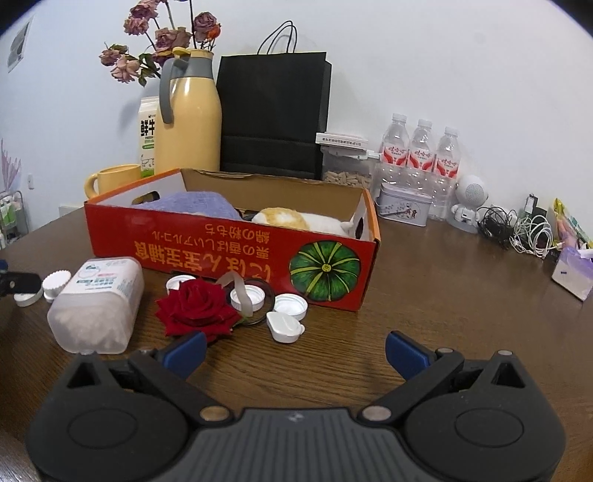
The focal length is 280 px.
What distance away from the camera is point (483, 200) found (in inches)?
20.31

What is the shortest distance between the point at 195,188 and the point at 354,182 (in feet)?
0.99

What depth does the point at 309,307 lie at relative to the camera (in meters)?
0.24

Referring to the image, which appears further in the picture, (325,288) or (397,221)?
(397,221)

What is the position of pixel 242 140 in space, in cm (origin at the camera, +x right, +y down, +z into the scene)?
(-11.9, -27.9, 55.1)

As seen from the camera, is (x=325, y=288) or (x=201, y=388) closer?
(x=201, y=388)

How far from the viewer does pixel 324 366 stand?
186 millimetres

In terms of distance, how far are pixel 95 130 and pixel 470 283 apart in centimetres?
119.9

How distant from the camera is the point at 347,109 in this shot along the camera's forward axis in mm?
571

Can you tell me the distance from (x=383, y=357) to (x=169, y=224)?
218 millimetres

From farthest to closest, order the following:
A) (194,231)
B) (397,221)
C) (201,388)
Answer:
(397,221) > (194,231) > (201,388)

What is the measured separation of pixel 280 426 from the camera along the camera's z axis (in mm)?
52

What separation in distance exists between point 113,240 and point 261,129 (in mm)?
402

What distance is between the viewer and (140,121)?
50.1 centimetres

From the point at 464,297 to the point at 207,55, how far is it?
592 mm

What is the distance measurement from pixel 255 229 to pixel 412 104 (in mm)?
557

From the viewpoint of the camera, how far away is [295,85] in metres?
0.47

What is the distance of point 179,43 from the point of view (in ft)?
1.30

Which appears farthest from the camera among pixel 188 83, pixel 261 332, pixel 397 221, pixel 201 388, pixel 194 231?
pixel 397 221

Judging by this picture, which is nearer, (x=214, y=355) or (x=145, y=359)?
(x=145, y=359)

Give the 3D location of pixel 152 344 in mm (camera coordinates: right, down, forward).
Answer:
(-109, 58, 182)

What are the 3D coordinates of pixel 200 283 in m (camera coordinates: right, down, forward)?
(-0.070, 0.012, 0.194)

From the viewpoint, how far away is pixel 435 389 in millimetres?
66
